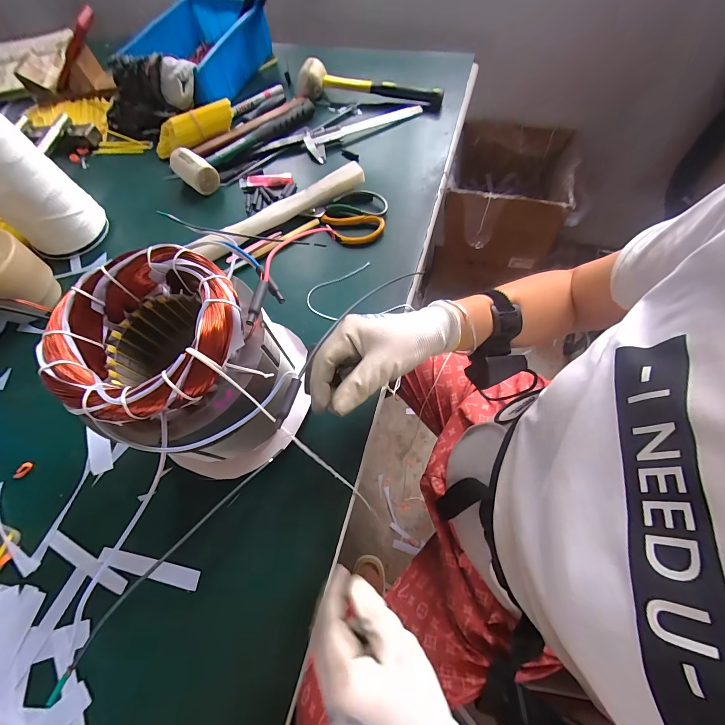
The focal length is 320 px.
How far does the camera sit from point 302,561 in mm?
315

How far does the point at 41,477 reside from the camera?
37.6cm

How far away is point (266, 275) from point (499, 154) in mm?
1226

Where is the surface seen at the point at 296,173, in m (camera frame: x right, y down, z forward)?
(-0.117, -0.334, 0.570)

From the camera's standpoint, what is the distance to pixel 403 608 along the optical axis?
0.49 metres

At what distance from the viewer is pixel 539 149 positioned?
3.612ft

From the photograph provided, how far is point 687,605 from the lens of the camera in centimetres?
15.3

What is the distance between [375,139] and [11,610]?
0.81 m

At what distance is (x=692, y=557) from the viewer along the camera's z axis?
15.7 centimetres

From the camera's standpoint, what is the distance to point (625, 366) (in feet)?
0.71

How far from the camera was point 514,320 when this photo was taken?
1.076 feet

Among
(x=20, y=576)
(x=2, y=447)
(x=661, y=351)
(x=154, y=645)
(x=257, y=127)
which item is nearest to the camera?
(x=661, y=351)

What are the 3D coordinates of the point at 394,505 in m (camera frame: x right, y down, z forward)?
(0.103, 0.458, 1.027)

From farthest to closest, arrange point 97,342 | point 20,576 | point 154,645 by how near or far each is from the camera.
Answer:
point 20,576
point 154,645
point 97,342

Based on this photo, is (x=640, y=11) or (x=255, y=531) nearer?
(x=255, y=531)

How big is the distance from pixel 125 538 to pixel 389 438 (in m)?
0.83

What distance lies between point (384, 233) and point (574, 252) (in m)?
1.38

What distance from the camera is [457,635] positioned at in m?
0.43

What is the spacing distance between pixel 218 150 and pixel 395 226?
366mm

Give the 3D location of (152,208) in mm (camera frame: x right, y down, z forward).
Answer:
(-366, -267, 560)

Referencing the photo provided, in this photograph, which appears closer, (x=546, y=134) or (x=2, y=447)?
(x=2, y=447)

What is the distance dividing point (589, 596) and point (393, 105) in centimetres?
79.3

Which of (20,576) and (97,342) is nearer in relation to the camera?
(97,342)
